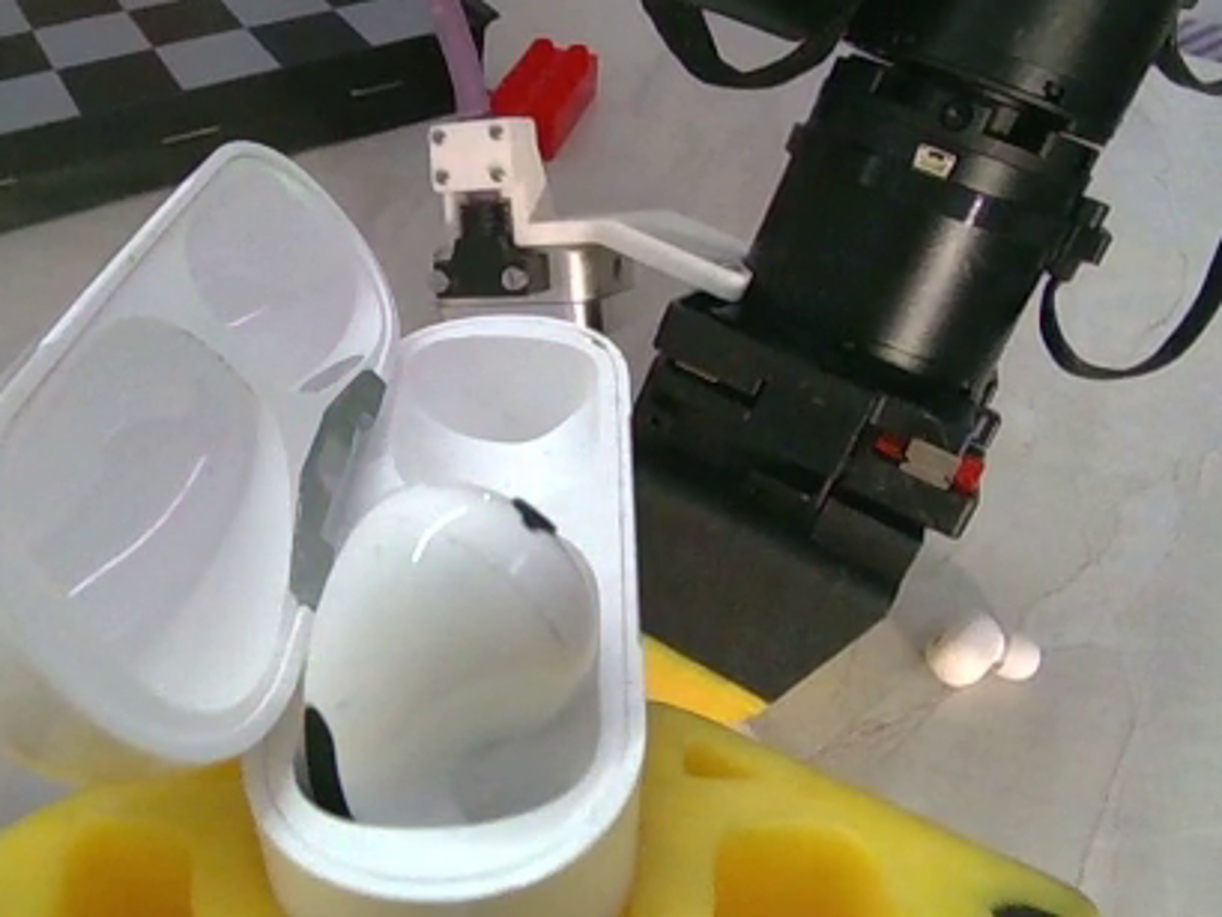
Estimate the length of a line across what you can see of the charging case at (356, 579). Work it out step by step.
Real size ≈ 3.8 cm
Edges: (27, 354), (636, 770)
Apparent size = √((636 − 27)² + (770 − 354)²) = 738 px
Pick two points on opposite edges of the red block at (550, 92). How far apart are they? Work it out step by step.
Real size ≈ 3.5 cm
Edges: (515, 66), (580, 114)
Apparent size = √((580 − 515)² + (114 − 66)²) = 81 px
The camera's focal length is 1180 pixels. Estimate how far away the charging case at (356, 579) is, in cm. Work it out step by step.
Distance = focal length × real size / apparent size = 1180 × 3.8 / 738 = 6.1 cm
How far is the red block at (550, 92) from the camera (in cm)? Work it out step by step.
Distance = focal length × real size / apparent size = 1180 × 3.5 / 81 = 51.0 cm
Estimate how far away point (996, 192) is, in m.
0.22
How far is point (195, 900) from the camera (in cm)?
6.2
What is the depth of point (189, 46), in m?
0.48
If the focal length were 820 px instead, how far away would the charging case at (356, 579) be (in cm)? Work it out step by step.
Distance = focal length × real size / apparent size = 820 × 3.8 / 738 = 4.2 cm
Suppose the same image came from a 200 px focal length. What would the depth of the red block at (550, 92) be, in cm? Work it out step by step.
Distance = focal length × real size / apparent size = 200 × 3.5 / 81 = 8.6 cm
